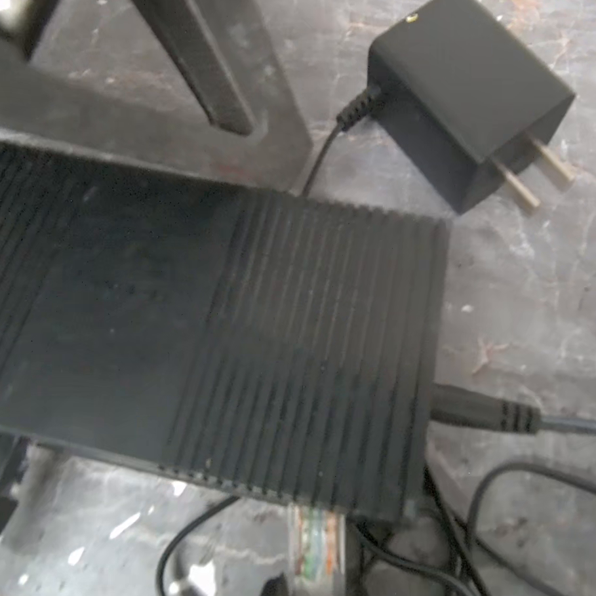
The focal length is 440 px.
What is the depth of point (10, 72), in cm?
7.0
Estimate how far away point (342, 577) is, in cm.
8.4
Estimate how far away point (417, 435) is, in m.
0.09
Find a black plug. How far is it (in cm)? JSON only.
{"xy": [474, 104], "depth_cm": 12.0}
